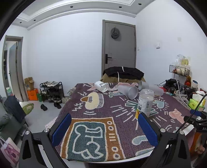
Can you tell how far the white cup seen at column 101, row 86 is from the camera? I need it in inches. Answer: Looks like 22in.
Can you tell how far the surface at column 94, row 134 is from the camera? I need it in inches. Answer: Looks like 9in.
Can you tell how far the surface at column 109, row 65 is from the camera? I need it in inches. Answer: Looks like 72in.
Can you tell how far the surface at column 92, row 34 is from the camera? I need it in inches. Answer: Looks like 60in.
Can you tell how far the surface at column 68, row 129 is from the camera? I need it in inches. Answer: Looks like 10in.
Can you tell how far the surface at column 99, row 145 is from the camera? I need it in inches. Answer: Looks like 8in.
